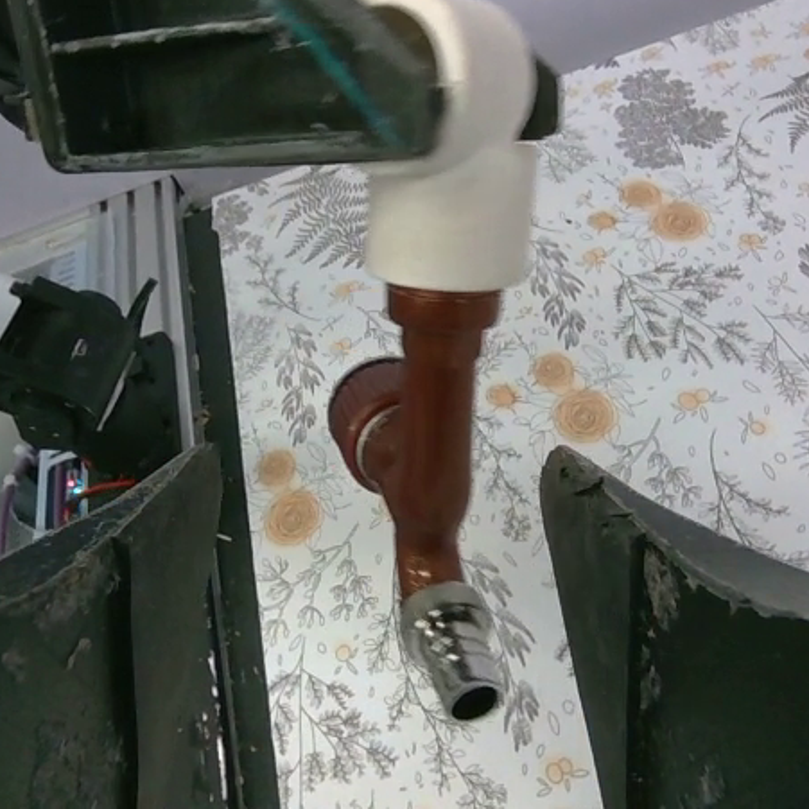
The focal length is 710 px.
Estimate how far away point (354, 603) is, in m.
0.423
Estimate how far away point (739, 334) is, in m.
0.460
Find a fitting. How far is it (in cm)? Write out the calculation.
Pixel: (447, 621)
Endpoints: (439, 585), (462, 720)
Apparent span = sqrt((462 - 439)^2 + (720 - 585)^2) = 137 px
Physical span ≈ 3.1 cm
Depth = focal length * physical span / apparent span = 710 * 3.1 / 137 = 16.1 cm
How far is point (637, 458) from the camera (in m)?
0.431
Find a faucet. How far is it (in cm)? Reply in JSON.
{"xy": [451, 212], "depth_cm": 13.9}
